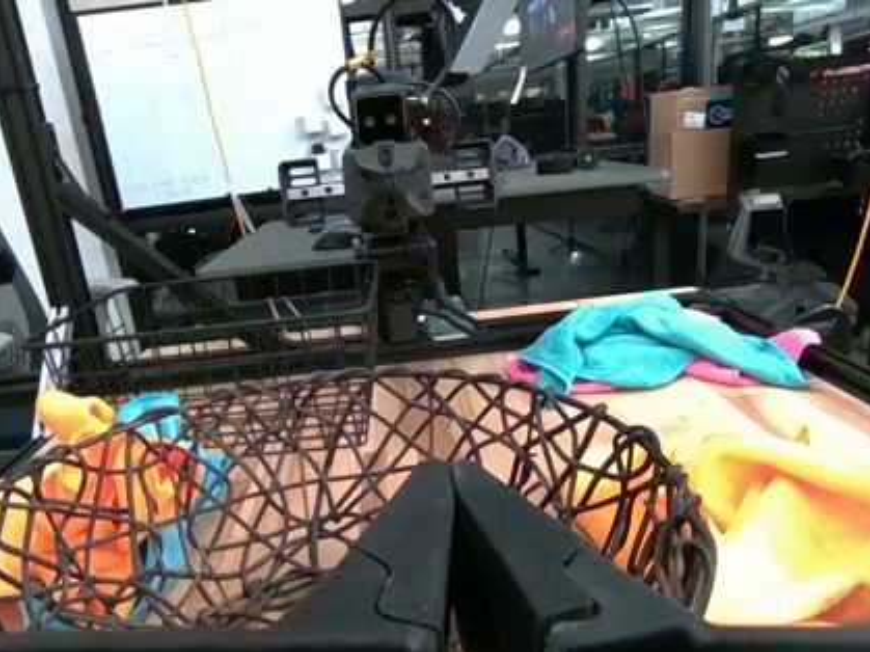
In the eye-in-hand camera, the up/down gap between the gripper's aim and the orange-yellow towel seen at 831,526 is 13cm down.
To grasp the orange-yellow towel seen at 831,526, the jaws have to slide right.
